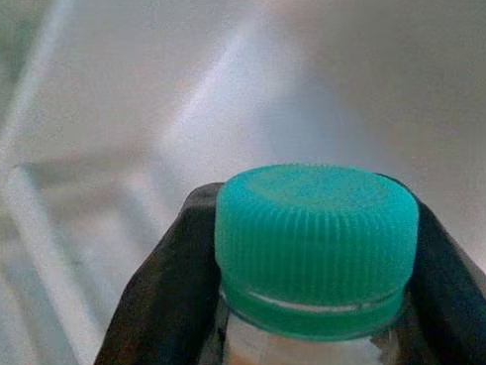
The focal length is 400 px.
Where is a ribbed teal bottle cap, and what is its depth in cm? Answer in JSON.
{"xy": [316, 241], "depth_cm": 5.5}
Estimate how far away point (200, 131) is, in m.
0.221
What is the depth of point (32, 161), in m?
0.216
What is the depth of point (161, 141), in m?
0.242
